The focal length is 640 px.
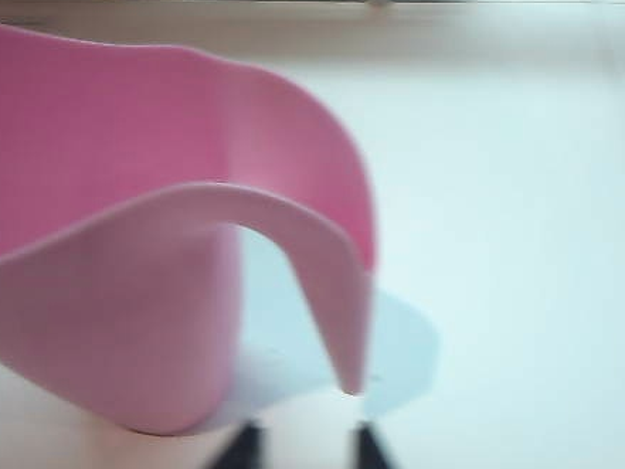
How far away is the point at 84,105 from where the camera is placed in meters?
0.275

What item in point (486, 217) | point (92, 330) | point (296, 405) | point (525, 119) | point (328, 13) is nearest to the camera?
point (92, 330)

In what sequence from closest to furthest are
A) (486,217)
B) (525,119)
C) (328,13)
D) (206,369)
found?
(206,369), (486,217), (525,119), (328,13)

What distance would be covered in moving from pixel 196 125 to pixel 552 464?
0.242 m

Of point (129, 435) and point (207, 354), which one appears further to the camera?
point (129, 435)

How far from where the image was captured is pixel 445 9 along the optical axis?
59.1 centimetres

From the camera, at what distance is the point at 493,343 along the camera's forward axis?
0.373 meters

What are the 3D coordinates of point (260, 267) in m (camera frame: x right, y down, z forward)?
(-0.034, 0.021, 0.427)

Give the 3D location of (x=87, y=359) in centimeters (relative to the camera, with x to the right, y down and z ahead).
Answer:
(-8.4, 4.7, 25.6)

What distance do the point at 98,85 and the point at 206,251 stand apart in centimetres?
8.5

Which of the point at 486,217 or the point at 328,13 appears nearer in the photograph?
the point at 486,217

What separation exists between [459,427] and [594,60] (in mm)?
347

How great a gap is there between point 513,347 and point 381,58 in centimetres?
29.2

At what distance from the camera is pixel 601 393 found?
0.347 meters

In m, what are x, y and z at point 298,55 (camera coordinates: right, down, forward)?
(-0.013, -0.159, 0.568)

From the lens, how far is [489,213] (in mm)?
433

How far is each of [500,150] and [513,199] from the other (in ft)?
0.158

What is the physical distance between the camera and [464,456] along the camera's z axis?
33.6 centimetres

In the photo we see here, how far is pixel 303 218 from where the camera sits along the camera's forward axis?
0.193m

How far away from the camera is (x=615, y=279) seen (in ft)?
1.277

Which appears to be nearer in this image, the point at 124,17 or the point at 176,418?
the point at 176,418

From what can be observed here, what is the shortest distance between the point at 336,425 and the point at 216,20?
41.4cm

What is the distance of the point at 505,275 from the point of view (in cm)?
40.1
